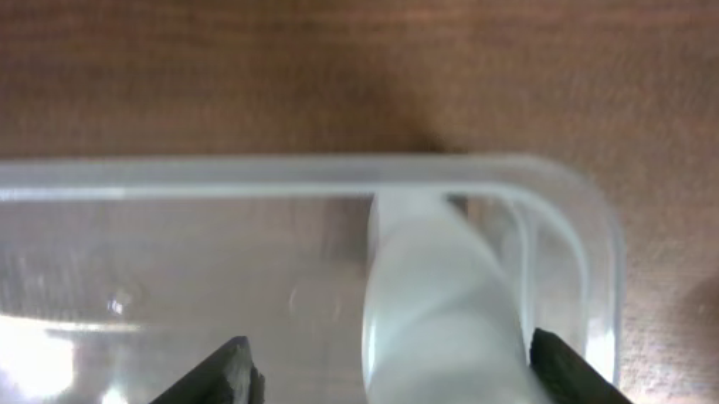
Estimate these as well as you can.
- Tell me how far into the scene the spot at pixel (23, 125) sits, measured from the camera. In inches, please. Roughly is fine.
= 7
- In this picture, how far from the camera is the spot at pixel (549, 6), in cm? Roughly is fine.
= 16
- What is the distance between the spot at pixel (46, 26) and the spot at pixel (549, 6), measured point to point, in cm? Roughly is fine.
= 19
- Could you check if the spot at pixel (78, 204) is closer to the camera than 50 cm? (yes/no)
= yes
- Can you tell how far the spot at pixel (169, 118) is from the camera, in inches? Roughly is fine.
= 7
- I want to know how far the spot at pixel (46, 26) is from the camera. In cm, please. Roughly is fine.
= 18
